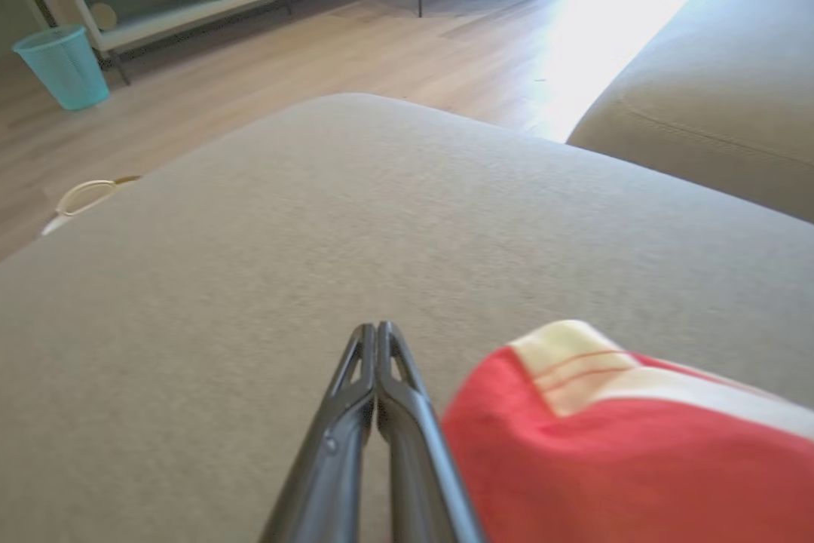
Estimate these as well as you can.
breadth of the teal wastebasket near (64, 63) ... 22.1 centimetres.
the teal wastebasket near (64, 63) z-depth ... 131.1 centimetres.
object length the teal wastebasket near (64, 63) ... 33.8 centimetres.
